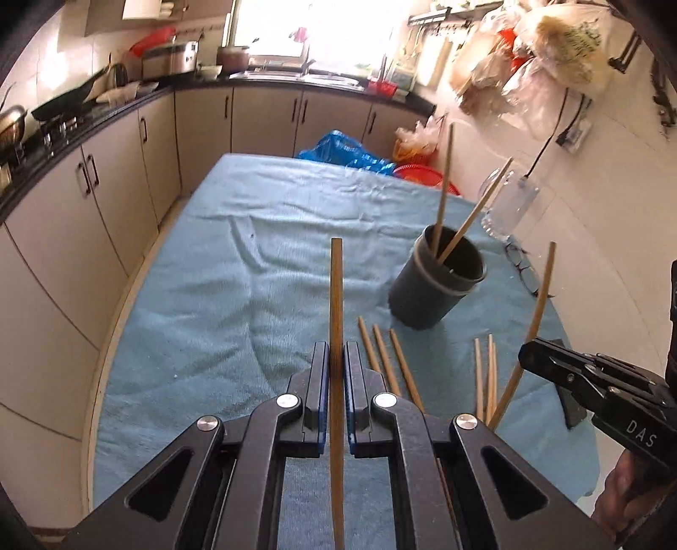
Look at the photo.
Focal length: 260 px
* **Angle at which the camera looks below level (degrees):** 47
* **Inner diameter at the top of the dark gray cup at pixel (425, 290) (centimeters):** 7.1
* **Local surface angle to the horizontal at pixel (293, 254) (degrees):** 0
